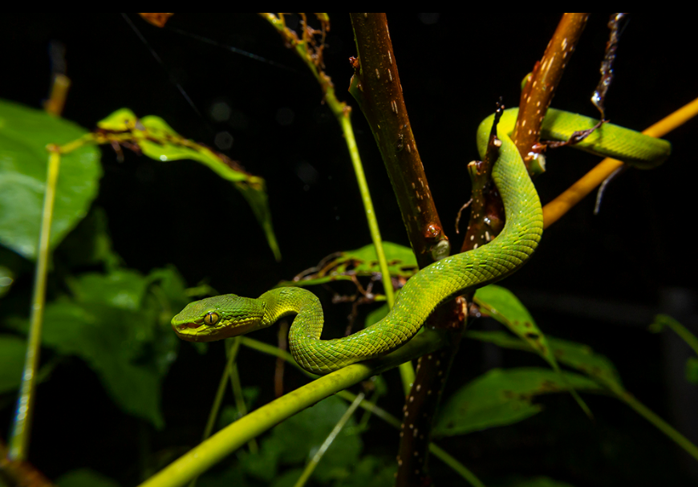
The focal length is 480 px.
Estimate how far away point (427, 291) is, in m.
0.177
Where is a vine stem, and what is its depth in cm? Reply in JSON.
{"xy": [36, 320], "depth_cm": 16.7}
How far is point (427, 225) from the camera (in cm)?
16.4
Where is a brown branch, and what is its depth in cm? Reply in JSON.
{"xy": [395, 134], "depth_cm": 15.1}
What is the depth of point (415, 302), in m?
0.178
